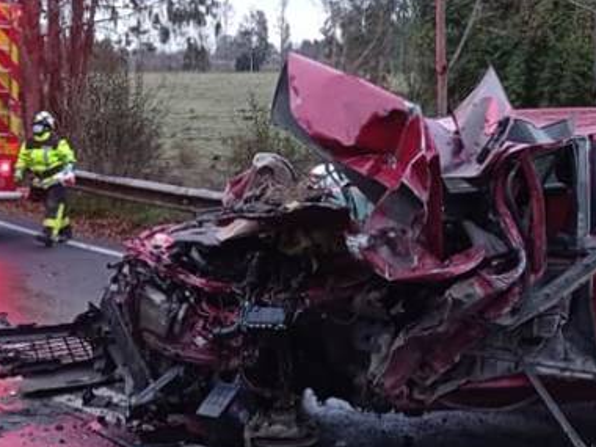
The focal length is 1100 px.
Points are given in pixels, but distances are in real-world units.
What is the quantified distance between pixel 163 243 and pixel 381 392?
5.21 ft

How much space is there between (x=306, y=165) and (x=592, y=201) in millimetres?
9296

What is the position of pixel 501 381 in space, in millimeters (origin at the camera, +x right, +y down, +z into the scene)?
(949, 739, 5120)

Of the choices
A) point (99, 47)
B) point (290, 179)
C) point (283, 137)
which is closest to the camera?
point (290, 179)

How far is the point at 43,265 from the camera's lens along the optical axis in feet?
37.8

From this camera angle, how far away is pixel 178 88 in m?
18.7

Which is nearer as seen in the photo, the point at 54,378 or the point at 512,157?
the point at 512,157

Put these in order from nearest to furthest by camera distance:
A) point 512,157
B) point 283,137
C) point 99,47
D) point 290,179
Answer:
point 512,157 < point 290,179 < point 283,137 < point 99,47

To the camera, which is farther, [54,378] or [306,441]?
[54,378]

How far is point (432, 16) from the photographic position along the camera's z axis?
18708 millimetres

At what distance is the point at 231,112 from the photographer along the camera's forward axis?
56.5 ft

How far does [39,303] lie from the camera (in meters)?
9.42

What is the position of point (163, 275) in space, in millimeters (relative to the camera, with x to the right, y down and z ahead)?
(-699, 271, 5787)

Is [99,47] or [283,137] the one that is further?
[99,47]

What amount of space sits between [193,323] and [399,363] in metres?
1.19

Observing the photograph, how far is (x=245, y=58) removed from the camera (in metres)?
19.1

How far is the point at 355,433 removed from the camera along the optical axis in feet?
19.3

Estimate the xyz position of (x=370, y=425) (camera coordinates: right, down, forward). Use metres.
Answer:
(0.40, 1.10, 6.01)

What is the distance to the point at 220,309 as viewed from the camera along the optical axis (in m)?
5.59

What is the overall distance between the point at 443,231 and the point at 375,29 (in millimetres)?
13071

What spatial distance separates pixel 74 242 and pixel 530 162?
9.10 metres

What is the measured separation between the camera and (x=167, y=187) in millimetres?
14181

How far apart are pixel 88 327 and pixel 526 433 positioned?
2.77m
